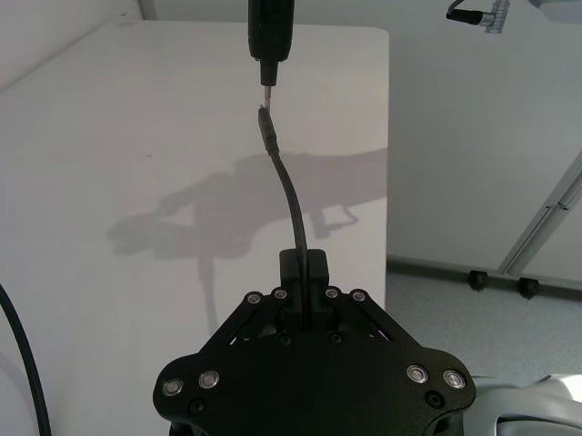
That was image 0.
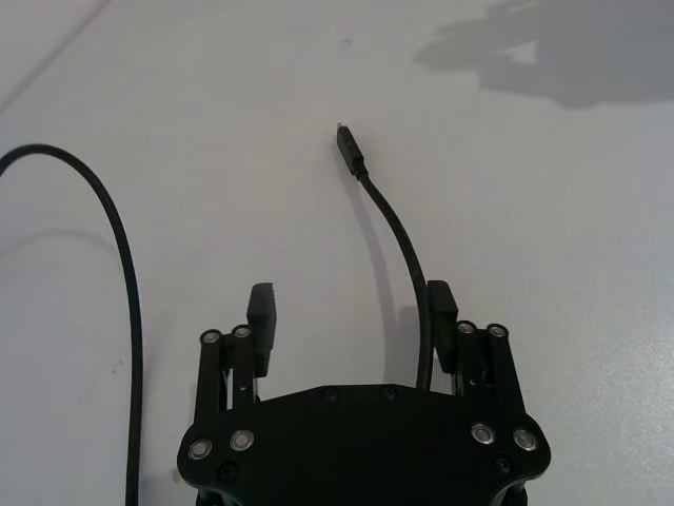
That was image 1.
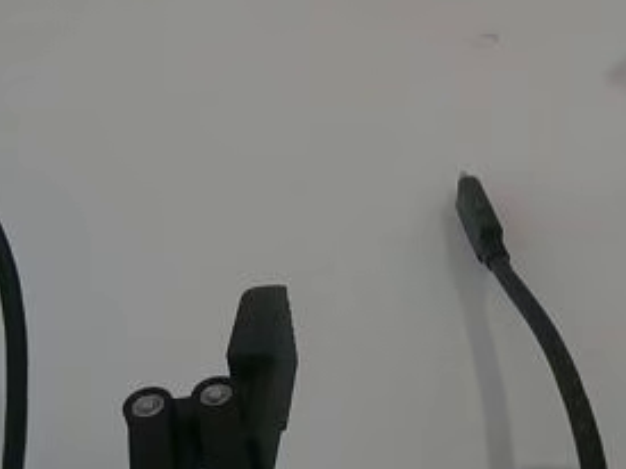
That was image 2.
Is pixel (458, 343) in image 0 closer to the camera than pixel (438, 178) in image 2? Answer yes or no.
no
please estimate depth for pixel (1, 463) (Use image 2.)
25.2 cm
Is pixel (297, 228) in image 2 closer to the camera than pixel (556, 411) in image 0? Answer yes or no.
yes
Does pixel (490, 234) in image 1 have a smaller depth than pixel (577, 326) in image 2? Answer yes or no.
yes
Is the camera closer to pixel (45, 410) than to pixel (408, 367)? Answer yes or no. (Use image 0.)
no
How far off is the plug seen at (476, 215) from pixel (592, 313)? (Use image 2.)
4.4 cm
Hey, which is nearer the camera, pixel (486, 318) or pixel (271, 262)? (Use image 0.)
pixel (271, 262)
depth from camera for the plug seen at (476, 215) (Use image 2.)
24.9 cm
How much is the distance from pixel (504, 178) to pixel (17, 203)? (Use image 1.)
31.7 cm
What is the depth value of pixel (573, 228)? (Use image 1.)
18.1 cm
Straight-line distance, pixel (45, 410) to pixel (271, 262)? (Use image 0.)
16.3 cm
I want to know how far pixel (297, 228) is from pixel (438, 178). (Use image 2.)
4.6 cm
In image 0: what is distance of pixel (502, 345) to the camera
109.7 cm
